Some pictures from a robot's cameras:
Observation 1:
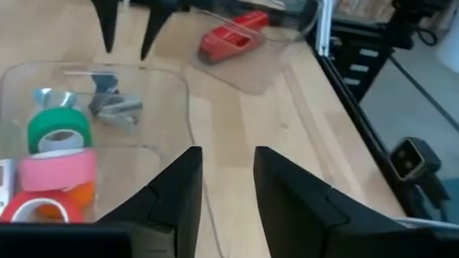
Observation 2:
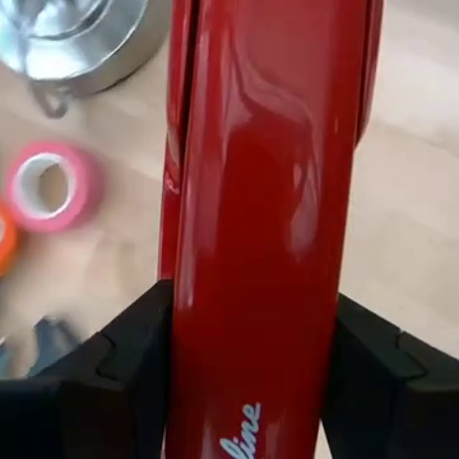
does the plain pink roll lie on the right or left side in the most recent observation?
Left
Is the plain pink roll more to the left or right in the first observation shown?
Left
